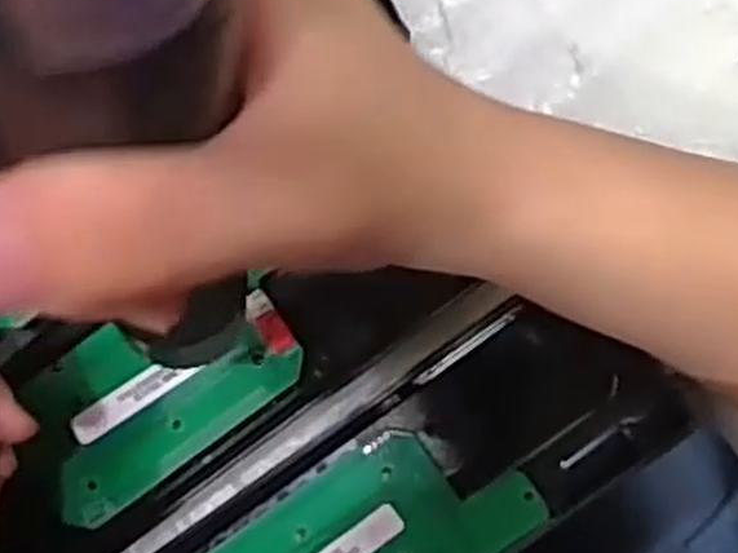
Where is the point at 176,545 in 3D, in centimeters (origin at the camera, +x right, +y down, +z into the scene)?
(-6.3, 8.9, 33.8)

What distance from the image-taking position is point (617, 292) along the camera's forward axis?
0.227m

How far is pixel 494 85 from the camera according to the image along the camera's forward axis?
0.353 meters

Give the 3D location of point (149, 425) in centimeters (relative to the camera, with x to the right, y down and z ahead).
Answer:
(-7.1, 5.0, 34.1)

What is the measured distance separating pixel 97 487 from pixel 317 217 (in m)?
0.214

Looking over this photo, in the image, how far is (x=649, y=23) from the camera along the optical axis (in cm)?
35.1

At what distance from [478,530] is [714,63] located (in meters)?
0.175

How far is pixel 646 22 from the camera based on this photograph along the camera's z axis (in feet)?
1.151

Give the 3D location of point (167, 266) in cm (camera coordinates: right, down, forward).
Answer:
(-2.6, -0.1, 13.9)

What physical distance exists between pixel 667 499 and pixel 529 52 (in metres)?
0.247

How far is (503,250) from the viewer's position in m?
0.201

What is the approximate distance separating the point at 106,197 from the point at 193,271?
1.4 centimetres

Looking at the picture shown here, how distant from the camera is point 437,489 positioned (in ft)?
1.070

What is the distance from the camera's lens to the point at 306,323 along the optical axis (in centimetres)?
34.8

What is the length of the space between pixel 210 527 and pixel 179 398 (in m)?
0.044

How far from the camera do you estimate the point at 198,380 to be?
34.0 centimetres

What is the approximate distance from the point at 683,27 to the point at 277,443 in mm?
195

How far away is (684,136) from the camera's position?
1.128 feet
